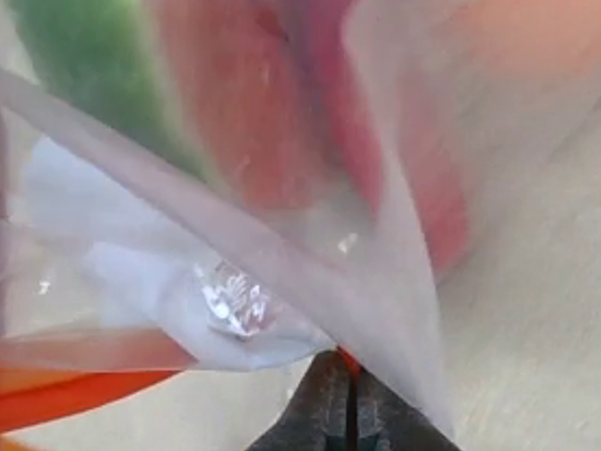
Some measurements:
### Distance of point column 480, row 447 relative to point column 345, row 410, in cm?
14.5 centimeters.

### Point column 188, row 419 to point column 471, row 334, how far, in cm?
9.7 centimeters.

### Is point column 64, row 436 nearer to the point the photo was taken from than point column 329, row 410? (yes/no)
No.

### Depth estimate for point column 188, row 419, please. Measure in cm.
27.8 centimeters.

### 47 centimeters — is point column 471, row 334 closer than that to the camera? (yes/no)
Yes.

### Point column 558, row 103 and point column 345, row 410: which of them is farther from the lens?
Point column 558, row 103.

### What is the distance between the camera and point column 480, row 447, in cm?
24.4 centimeters.

